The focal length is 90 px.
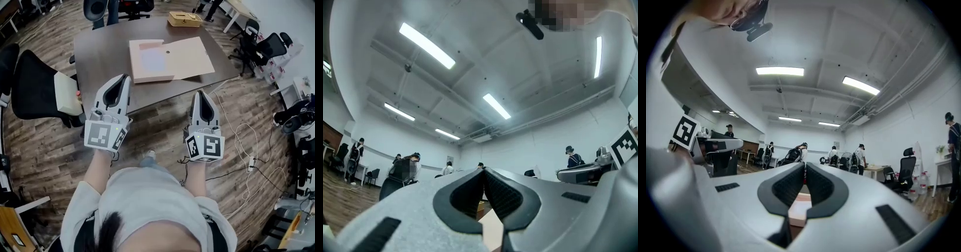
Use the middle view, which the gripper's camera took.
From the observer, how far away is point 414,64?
5.597 ft

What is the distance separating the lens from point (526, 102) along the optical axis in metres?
3.30

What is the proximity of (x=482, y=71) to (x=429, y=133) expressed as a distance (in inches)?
156.10

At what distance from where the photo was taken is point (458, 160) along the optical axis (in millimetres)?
5144

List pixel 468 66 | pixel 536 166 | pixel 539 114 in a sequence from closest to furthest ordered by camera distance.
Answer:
pixel 468 66, pixel 536 166, pixel 539 114

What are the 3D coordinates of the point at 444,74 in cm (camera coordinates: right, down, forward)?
(-105.7, -152.4, 226.2)

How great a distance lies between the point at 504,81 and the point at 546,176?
3440 mm

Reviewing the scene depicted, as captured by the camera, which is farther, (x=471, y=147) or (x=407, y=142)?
(x=471, y=147)

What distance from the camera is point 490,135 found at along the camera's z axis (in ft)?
12.87

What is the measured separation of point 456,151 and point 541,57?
19.352ft

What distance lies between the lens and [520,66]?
7.049 ft

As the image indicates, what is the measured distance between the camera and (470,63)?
2088 millimetres

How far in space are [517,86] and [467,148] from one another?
4211mm

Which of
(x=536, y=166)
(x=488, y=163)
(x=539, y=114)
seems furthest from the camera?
(x=488, y=163)

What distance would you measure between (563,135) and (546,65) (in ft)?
7.97

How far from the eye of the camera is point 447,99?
2.70 meters

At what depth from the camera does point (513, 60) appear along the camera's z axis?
2.02 m

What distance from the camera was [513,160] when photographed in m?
3.29

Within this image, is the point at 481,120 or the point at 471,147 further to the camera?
the point at 471,147

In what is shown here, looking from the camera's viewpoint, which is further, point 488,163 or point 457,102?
point 488,163

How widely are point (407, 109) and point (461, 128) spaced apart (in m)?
2.61

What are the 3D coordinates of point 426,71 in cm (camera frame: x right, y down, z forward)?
(-147.9, -147.8, 196.1)

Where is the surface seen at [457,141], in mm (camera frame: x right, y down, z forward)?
(-1345, 891, 5035)
